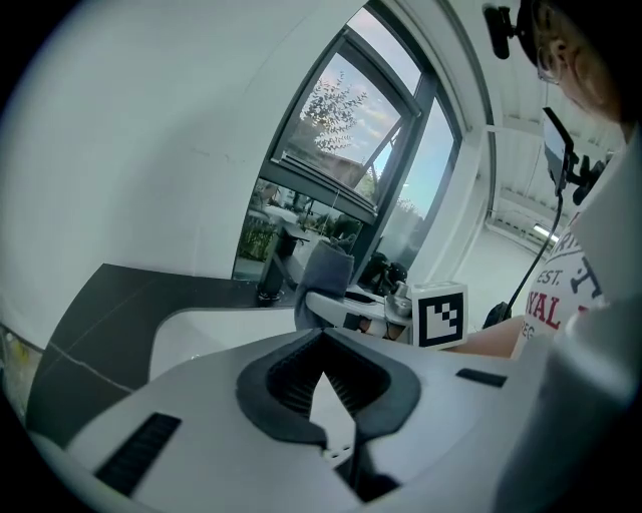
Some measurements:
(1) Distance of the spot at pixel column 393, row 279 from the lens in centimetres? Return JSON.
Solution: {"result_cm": 131}
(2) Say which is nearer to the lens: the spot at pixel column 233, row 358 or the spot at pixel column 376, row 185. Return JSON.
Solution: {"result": "spot at pixel column 233, row 358"}
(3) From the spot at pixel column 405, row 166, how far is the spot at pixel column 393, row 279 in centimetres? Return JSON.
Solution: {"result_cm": 94}
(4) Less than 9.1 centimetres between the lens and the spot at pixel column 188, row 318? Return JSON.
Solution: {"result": false}
